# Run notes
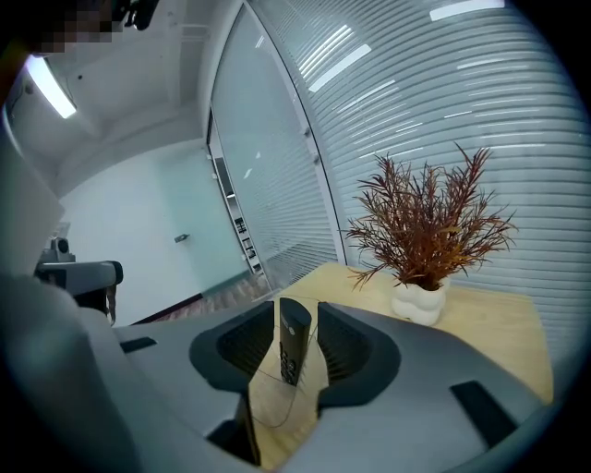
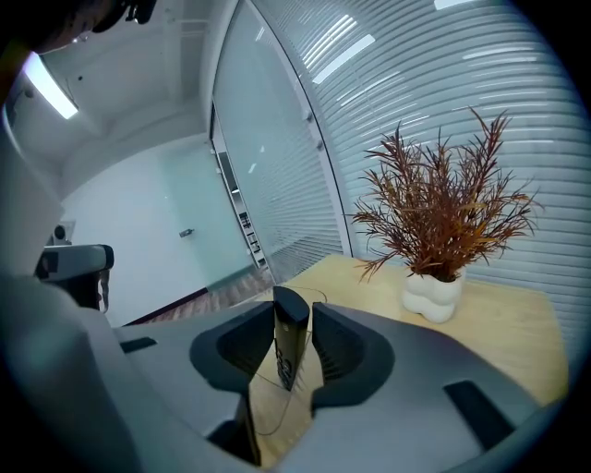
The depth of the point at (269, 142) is 59.0 cm.
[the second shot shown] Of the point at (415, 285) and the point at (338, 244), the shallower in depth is the point at (415, 285).
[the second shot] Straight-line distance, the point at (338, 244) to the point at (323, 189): 20.4 cm.
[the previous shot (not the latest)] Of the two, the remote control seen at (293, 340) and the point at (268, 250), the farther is the point at (268, 250).
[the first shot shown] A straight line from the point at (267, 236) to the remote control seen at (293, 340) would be 91.5 cm long.
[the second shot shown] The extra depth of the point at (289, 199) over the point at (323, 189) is 18.8 cm.
